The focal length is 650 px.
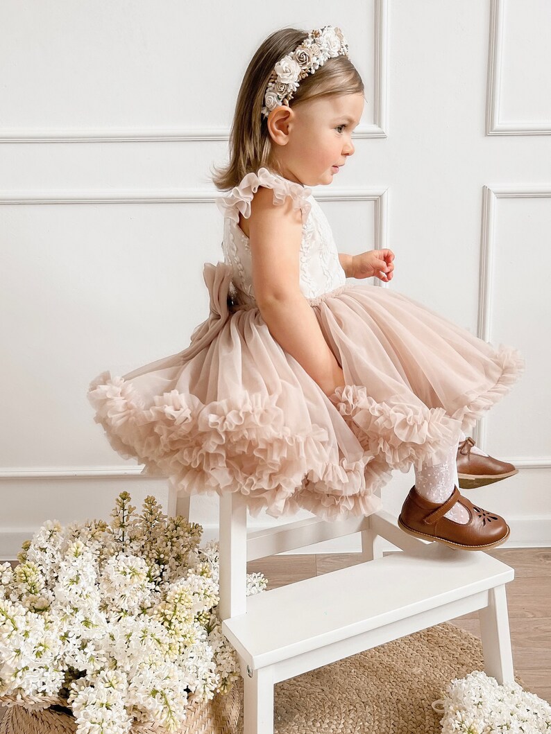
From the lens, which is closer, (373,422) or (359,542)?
(373,422)

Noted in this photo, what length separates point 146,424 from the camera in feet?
2.75

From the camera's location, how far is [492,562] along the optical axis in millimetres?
1073

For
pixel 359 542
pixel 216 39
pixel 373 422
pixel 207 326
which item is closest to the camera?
pixel 373 422

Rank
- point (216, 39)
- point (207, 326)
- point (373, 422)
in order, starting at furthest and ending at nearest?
point (216, 39) → point (207, 326) → point (373, 422)

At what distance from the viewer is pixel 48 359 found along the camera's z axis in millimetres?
1605

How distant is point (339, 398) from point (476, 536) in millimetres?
342

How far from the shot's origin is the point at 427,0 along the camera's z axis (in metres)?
1.45

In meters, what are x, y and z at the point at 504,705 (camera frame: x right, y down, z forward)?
(0.37, 0.54, 1.04)

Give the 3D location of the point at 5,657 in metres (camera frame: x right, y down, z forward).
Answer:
(-0.34, 0.37, 0.82)

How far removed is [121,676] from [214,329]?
19.8 inches

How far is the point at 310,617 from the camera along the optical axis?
0.93 metres

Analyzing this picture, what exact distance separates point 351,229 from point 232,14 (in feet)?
1.79

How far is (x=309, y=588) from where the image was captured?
39.4 inches

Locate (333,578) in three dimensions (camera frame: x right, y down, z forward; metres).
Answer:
(0.09, 0.34, 1.03)

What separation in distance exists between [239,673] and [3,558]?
99cm

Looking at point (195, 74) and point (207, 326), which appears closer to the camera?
point (207, 326)

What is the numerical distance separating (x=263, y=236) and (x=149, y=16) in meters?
0.85

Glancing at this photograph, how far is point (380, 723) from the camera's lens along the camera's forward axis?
1.15 metres

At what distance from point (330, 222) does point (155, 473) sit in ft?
2.75

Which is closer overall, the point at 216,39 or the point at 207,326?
the point at 207,326

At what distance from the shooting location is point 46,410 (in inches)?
64.2

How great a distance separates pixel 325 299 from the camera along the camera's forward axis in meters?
1.00
